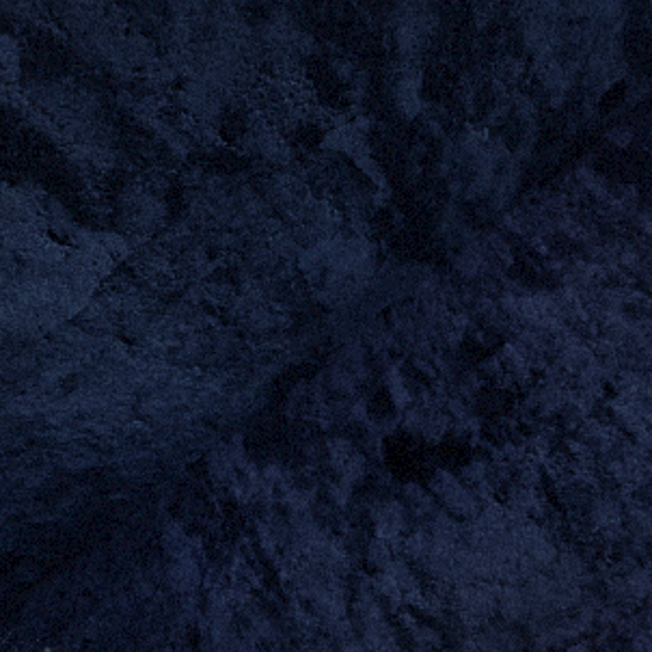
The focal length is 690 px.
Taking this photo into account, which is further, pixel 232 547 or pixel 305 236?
pixel 232 547

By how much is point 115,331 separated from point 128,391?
1.22ft

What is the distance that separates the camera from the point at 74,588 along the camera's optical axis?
12.8ft

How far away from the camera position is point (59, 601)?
3.89 meters

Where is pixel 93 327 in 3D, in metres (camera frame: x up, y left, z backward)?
(-0.04, 0.94, -3.09)

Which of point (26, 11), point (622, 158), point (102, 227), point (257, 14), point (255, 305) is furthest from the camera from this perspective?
point (622, 158)

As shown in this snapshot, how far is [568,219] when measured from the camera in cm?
368

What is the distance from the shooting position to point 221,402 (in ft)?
12.3

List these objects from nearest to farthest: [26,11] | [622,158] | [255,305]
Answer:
[26,11]
[255,305]
[622,158]

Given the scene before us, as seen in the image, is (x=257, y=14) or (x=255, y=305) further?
(x=255, y=305)

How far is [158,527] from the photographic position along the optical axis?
3845 mm

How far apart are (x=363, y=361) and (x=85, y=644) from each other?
2.14m

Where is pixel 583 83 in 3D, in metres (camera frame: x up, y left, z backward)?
(1.16, -1.28, -3.55)

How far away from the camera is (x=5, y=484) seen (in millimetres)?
3390

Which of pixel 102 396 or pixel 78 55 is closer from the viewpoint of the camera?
pixel 78 55

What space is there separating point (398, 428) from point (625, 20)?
2193mm

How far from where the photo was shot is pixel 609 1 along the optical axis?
10.9ft

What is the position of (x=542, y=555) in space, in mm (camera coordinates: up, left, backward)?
(-1012, -960, -2838)

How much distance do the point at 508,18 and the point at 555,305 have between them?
49.5 inches

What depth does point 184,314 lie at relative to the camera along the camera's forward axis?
327cm

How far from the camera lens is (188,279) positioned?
10.4 ft

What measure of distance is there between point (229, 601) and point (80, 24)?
2.48 meters

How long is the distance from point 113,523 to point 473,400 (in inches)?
84.1
